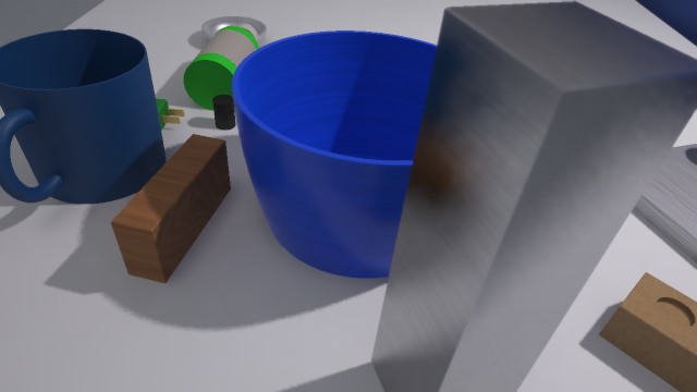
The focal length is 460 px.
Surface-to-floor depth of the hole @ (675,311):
3 mm
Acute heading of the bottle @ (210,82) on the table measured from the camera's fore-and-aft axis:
1 degree
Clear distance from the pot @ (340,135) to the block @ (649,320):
99 mm
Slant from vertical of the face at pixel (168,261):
0 degrees
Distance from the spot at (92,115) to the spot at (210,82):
146 mm
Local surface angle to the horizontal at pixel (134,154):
88 degrees
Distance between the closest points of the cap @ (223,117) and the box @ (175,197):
77 mm
